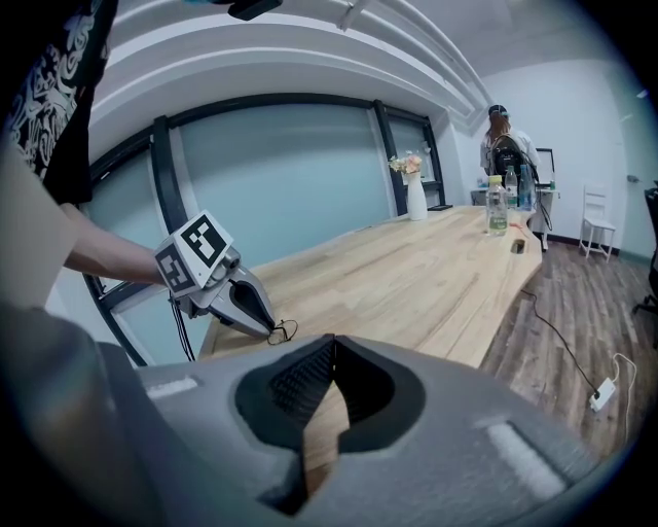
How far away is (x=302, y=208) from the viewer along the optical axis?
1.05m

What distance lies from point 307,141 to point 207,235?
114.5cm

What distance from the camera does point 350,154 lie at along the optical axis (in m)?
1.12

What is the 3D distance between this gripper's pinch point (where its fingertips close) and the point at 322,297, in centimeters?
20.4

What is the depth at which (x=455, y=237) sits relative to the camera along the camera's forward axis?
407mm

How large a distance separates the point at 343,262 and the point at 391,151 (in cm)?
131.6

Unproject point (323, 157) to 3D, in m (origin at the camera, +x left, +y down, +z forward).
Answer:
(0.059, -0.762, 1.034)

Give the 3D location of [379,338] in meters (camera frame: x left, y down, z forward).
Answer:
(-0.063, 0.100, 0.183)

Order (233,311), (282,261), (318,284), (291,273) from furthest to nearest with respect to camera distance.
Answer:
(282,261), (291,273), (318,284), (233,311)

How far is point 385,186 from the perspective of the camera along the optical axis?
133.8 centimetres

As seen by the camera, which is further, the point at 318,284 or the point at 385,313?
the point at 318,284

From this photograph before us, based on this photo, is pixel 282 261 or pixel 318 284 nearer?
pixel 318 284

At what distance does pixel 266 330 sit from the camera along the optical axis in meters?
0.22

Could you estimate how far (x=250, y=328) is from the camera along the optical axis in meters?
0.20

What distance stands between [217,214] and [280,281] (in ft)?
2.46

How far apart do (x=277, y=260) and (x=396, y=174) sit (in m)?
1.28

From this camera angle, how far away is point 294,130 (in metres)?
0.90

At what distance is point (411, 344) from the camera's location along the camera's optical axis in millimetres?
159

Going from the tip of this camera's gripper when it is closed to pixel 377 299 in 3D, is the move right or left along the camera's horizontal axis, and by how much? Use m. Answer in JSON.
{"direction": "right", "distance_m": 0.088}

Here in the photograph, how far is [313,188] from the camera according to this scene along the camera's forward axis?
105.3cm

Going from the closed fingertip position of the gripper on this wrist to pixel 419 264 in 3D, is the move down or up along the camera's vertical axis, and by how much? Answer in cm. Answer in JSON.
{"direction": "up", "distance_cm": 4.5}

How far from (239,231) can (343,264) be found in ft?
2.60

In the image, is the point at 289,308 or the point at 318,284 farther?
the point at 318,284

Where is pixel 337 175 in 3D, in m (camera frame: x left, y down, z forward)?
(-0.050, -0.657, 1.113)

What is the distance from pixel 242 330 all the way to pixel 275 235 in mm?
883

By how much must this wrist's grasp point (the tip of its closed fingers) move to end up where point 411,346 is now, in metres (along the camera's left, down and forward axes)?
(-0.101, 0.048, 0.050)

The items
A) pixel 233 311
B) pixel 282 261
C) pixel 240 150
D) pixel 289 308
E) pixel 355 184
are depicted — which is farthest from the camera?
pixel 355 184
